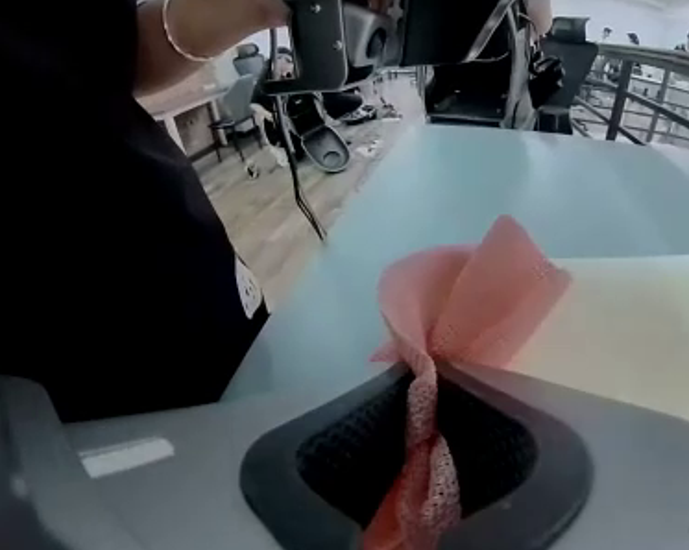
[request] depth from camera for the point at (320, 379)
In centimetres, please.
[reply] 19.4 cm
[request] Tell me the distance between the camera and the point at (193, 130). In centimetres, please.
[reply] 294.9 cm
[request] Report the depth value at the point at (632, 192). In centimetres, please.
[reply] 26.1 cm
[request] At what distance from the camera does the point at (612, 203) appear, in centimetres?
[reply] 25.6 cm
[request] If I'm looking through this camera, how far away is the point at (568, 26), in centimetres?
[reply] 86.5 cm
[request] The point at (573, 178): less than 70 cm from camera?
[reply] Yes
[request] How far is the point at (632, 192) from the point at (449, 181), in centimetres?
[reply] 29.2 cm
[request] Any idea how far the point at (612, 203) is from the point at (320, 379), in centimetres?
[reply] 40.7 cm
